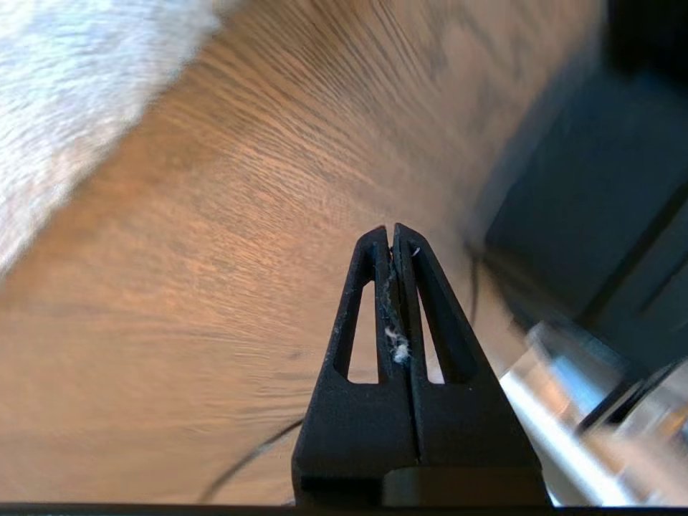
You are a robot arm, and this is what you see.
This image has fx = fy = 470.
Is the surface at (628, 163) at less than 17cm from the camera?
no
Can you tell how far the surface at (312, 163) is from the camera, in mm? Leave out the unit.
326
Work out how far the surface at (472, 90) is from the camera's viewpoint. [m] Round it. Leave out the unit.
0.37
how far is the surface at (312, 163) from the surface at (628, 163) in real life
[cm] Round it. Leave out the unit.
22
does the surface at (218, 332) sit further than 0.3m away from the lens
yes
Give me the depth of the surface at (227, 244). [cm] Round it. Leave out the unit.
33
